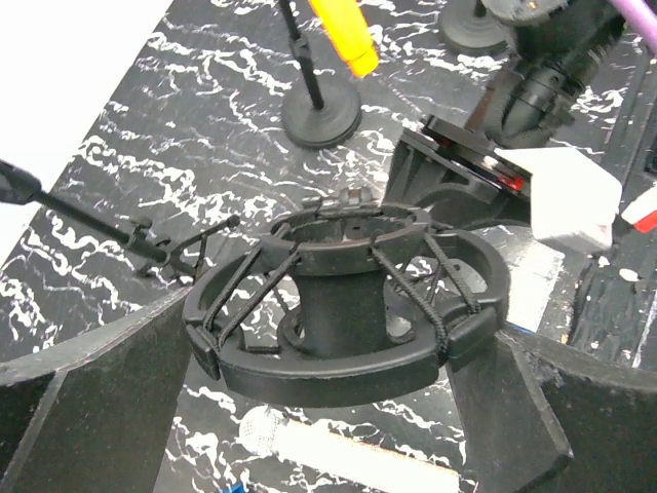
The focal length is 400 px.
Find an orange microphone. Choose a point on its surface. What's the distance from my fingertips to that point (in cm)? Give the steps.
Where the fingertips would meet: at (315, 299), depth ≈ 14.9 cm
Orange microphone: at (345, 25), depth ≈ 33.4 cm
Forward = object depth - fingertip depth = 33.4 - 14.9 = 18.5 cm
Right of the fingertips ≈ 2.2 cm
Down from the fingertips ≈ -20.6 cm
Straight-line distance = √(forward² + right² + down²) = √(18.5² + 2.2² + (-20.6)²) = 27.8 cm
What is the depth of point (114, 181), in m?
0.60
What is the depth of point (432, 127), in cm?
30.3
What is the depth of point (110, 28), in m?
0.61
